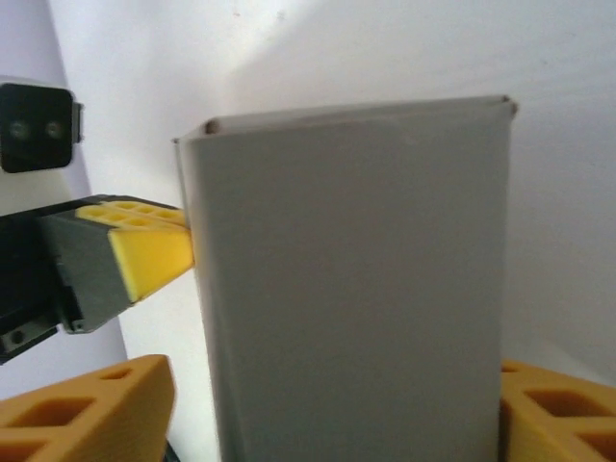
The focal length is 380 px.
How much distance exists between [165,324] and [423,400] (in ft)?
1.251

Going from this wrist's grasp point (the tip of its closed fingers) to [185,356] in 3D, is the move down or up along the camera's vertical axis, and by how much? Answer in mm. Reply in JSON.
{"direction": "down", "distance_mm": 86}

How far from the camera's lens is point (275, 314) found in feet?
0.204

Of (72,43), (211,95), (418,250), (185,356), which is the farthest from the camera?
(72,43)

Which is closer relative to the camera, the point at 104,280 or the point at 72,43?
the point at 104,280

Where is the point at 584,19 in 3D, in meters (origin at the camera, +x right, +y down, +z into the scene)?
(0.057, -0.044, 0.077)

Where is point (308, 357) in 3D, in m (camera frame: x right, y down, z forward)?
(0.000, 0.022, 0.063)

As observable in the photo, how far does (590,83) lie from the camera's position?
78 millimetres

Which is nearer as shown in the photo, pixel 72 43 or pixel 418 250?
pixel 418 250

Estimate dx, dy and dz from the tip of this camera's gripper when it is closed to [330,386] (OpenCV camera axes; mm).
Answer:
(3, -9, -29)

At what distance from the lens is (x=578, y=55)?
0.259 feet

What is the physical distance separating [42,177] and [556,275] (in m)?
0.208

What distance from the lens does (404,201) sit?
0.060 metres

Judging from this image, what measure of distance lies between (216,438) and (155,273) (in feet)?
0.810

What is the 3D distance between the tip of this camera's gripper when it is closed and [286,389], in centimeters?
3.1

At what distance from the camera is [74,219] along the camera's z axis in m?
0.163

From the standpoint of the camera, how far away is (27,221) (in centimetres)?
16.2

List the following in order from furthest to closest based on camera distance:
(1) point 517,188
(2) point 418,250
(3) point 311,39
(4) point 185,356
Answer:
1. (4) point 185,356
2. (3) point 311,39
3. (1) point 517,188
4. (2) point 418,250

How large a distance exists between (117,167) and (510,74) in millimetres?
428

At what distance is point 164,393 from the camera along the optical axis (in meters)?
0.088

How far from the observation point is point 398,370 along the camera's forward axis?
0.064 meters

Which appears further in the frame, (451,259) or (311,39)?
(311,39)

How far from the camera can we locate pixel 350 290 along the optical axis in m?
0.062

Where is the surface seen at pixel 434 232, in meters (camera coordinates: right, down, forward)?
(0.020, 0.000, 0.060)

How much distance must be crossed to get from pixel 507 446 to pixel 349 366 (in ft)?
0.108

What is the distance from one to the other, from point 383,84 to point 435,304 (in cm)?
8.2

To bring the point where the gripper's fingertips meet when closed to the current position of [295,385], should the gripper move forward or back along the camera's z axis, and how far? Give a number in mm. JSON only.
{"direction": "back", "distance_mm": 29}
